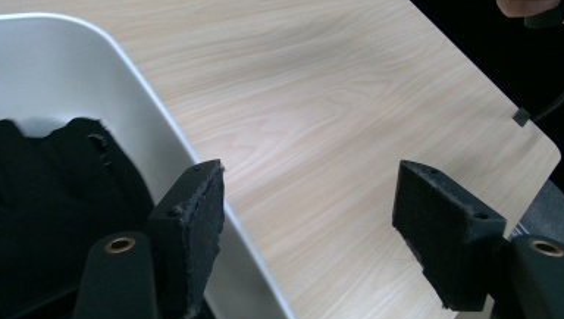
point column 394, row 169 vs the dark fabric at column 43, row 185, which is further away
point column 394, row 169
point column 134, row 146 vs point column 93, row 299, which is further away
point column 134, row 146
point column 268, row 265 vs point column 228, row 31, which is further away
point column 228, row 31
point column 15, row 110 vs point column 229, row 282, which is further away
point column 15, row 110
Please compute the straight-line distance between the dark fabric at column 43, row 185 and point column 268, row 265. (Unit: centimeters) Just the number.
16.7
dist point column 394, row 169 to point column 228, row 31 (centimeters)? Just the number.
25.1
